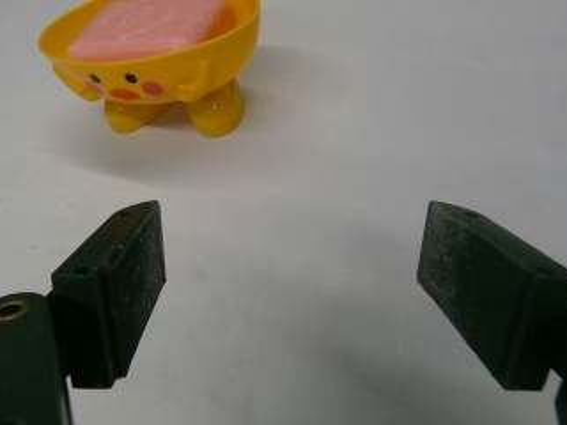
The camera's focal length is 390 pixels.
From where this photo was taken, how far away is the pink block @ 144,27?
Answer: 0.183 m.
Quick one: the spot at 511,23 or the spot at 399,153, which is farther out from the camera?
Answer: The spot at 511,23.
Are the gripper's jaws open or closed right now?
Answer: The gripper's jaws are open, with a wide gap between them.
Based on this photo, what's the distance between the pink block @ 144,27 and the spot at 511,23?
Answer: 0.198 m.
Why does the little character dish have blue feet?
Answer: Its feet are yellow, not blue.
Please report how much more distance separates the camera from the spot at 61,45 than from the spot at 401,287.
Answer: 0.060 m.
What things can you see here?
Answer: A yellow dish with a face, a pink bar, black gripper jaws and a pale surface.
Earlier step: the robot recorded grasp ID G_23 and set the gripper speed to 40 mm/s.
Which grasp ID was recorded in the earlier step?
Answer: The recorded grasp ID was G_23.
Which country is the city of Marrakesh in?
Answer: Marrakesh is in Morocco.
